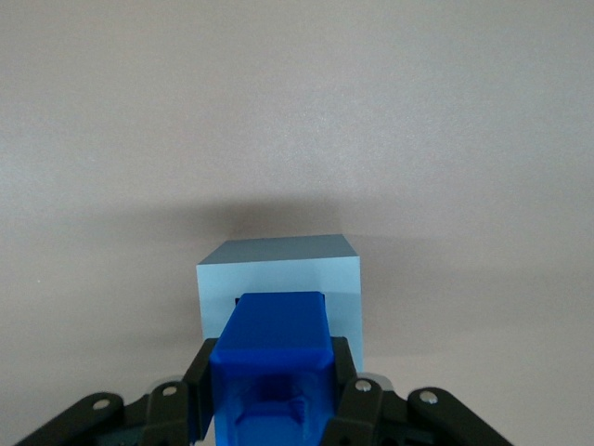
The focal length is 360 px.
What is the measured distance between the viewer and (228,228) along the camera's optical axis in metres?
0.270

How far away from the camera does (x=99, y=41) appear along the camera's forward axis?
0.252 metres

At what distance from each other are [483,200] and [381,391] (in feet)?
0.693

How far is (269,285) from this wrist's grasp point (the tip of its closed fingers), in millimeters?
49

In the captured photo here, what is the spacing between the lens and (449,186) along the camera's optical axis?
10.49 inches

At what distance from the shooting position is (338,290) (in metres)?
0.200

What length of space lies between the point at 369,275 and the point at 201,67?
197 millimetres

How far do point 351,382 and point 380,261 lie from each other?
0.568ft

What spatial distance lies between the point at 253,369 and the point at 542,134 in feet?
0.867

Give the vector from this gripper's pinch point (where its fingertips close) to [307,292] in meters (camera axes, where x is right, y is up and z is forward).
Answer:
(0.013, 0.016, 0.040)

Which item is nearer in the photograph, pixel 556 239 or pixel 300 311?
pixel 300 311

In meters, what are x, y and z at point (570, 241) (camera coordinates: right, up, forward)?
(0.207, -0.013, 0.273)

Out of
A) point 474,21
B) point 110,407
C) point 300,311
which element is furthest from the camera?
point 474,21

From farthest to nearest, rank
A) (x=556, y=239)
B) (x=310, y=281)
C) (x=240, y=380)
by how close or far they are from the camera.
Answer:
(x=556, y=239) → (x=310, y=281) → (x=240, y=380)

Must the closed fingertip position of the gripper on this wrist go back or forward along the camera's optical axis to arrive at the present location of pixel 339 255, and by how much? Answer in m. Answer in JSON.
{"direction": "forward", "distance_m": 0.049}

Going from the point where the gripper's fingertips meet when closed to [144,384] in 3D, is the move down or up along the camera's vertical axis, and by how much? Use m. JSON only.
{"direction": "down", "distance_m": 0.076}

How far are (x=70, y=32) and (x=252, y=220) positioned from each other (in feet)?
0.608

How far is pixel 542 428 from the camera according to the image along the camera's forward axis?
0.293 m

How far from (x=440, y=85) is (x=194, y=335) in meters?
0.265

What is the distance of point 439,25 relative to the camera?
0.251m

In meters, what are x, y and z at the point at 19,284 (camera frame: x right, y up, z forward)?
(-0.218, -0.048, 0.275)

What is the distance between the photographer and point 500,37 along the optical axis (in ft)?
0.828

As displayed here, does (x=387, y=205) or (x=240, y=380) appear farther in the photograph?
(x=387, y=205)

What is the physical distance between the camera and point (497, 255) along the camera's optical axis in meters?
0.274

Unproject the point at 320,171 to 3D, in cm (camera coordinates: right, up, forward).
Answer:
(1.4, 3.9, 26.5)

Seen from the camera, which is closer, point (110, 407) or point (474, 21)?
point (110, 407)

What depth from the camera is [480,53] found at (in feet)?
0.833
